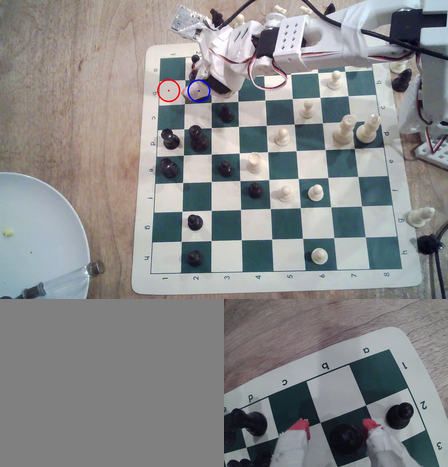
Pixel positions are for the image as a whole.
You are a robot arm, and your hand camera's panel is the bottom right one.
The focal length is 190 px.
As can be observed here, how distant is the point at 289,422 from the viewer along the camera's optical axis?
149 millimetres

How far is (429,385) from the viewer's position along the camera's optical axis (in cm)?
14.3

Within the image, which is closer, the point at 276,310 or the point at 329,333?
the point at 329,333

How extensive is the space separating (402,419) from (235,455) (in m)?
0.148

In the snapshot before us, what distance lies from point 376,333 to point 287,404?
98 mm

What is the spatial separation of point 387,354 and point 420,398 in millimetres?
46

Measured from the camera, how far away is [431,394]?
0.461 feet

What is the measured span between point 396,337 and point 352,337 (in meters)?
0.039

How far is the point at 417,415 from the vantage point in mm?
137

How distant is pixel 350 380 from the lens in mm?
153

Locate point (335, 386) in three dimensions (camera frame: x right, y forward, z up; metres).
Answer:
(0.000, 0.153, -0.003)

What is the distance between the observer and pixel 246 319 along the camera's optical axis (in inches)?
7.77

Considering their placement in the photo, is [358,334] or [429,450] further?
[358,334]

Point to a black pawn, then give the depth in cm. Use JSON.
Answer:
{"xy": [399, 415], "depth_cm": 11.5}

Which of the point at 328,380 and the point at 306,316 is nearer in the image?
the point at 328,380

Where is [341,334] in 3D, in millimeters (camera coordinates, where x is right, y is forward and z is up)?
(5, 170, 44)

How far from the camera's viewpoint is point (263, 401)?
0.158m

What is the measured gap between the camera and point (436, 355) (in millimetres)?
151
